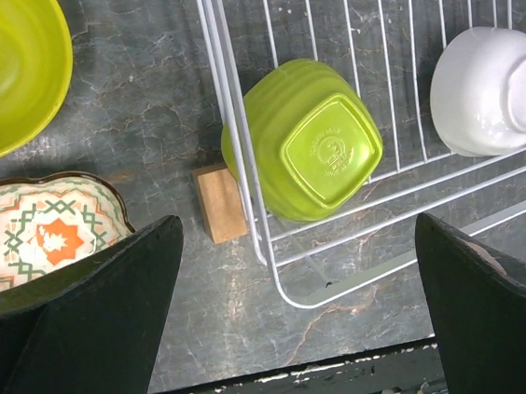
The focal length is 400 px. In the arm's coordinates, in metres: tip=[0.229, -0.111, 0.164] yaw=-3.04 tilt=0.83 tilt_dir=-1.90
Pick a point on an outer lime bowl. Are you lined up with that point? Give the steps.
Outer lime bowl: at (316, 137)
Going straight down, the gripper lands at: (216, 174)
Gap right in the image ≈ 0.050 m
Gap up in the image ≈ 0.025 m
Image right, in the arm's axes = (cos(yaw), sin(yaw)) = (cos(-3.04), sin(-3.04)) = (-0.995, -0.101)
Image up, in the arm's axes = (-sin(yaw), cos(yaw)) = (0.101, -0.995)
Move = gap right × image right + gap up × image up = 0.050 × (-0.995, -0.101) + 0.025 × (0.101, -0.995) = (-0.047, -0.030) m
New position = tip + move = (0.229, -0.111) + (-0.047, -0.030) = (0.182, -0.141) m
Distance to move = √((-0.047)² + (-0.030)²) = 0.056 m
Lined up (within 0.02 m)? 0.056 ≥ 0.02, so no
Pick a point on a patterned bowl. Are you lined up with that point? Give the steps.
Patterned bowl: at (30, 225)
Going straight down, the gripper lands at: (216, 174)
Gap right in the image ≈ -0.110 m
Gap up in the image ≈ -0.026 m
Image right, in the arm's axes = (cos(yaw), sin(yaw)) = (cos(-3.04), sin(-3.04)) = (-0.995, -0.101)
Image up, in the arm's axes = (-sin(yaw), cos(yaw)) = (0.101, -0.995)
Move = gap right × image right + gap up × image up = -0.110 × (-0.995, -0.101) + (-0.026) × (0.101, -0.995) = (0.107, 0.037) m
New position = tip + move = (0.229, -0.111) + (0.107, 0.037) = (0.336, -0.074) m
Distance to move = √(0.107² + 0.037²) = 0.113 m
Lined up (within 0.02 m)? 0.113 ≥ 0.02, so no
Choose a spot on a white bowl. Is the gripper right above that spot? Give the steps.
White bowl: at (494, 88)
Going straight down, the gripper lands at: (216, 174)
Gap right in the image ≈ 0.198 m
Gap up in the image ≈ 0.056 m
Image right, in the arm's axes = (cos(yaw), sin(yaw)) = (cos(-3.04), sin(-3.04)) = (-0.995, -0.101)
Image up, in the arm's axes = (-sin(yaw), cos(yaw)) = (0.101, -0.995)
Move = gap right × image right + gap up × image up = 0.198 × (-0.995, -0.101) + 0.056 × (0.101, -0.995) = (-0.191, -0.076) m
New position = tip + move = (0.229, -0.111) + (-0.191, -0.076) = (0.038, -0.187) m
Distance to move = √((-0.191)² + (-0.076)²) = 0.206 m
Lined up (within 0.02 m)? 0.206 ≥ 0.02, so no
